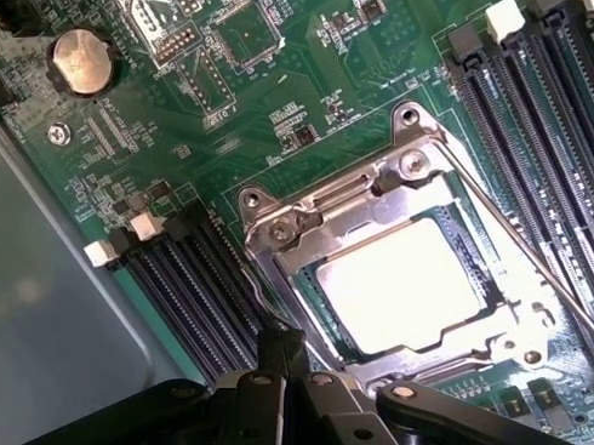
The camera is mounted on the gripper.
Camera distance of the cpu? Answer in cm.

About 15.3 centimeters from the camera.

Camera distance of the coin battery? Answer in cm.

About 15.0 centimeters from the camera.

What would you say the width of the cpu is? Answer in cm.

About 4.2 centimeters, judging by the image.

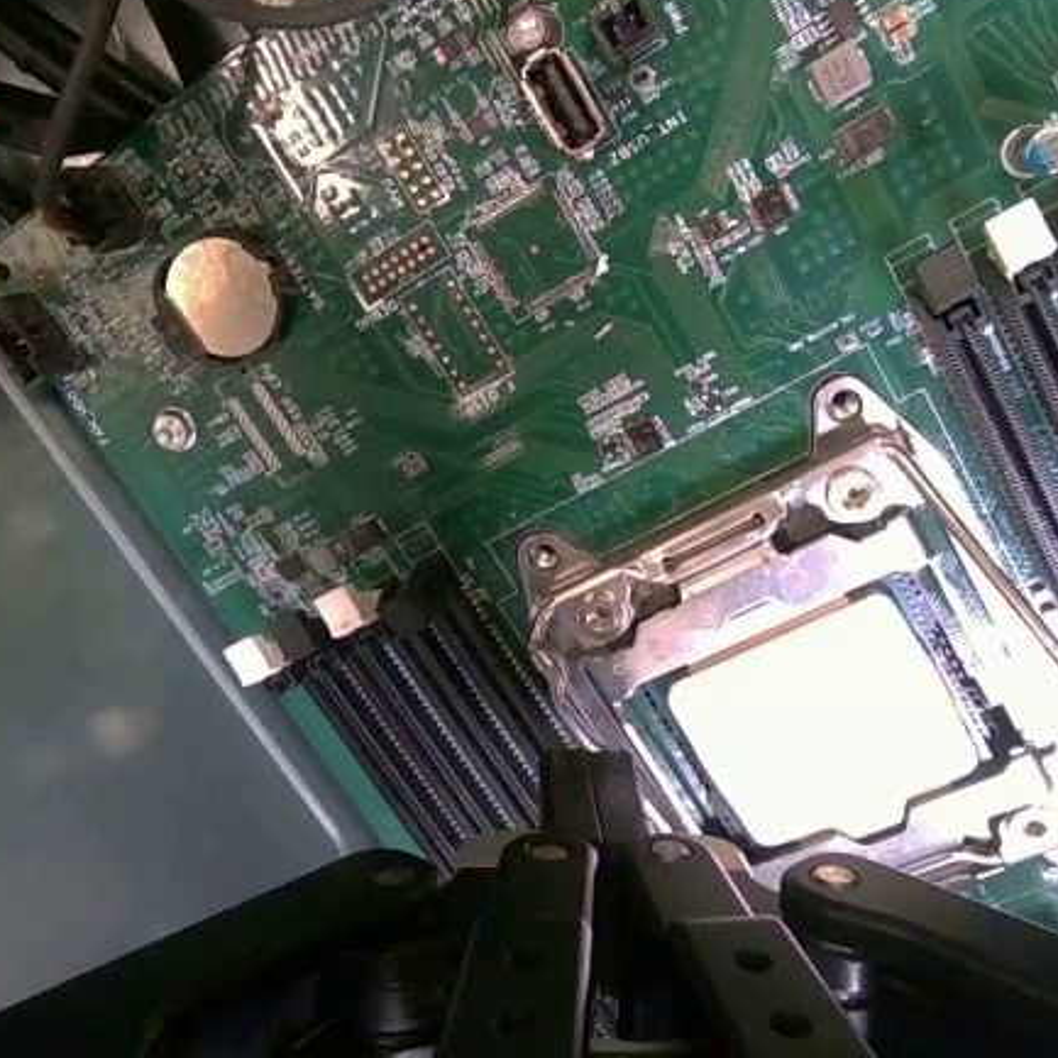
Camera distance of the cpu? Answer in cm.

About 16.4 centimeters from the camera.

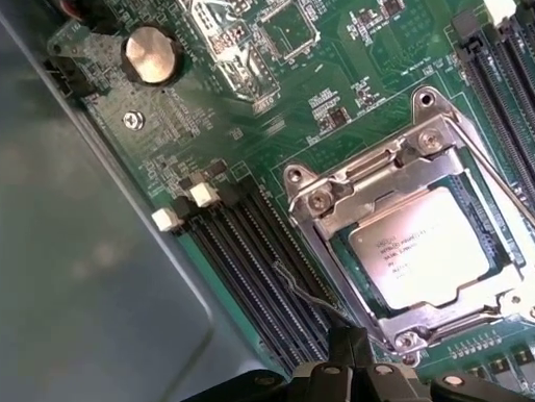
Camera distance of the cpu? Answer in cm.

About 15.3 centimeters from the camera.

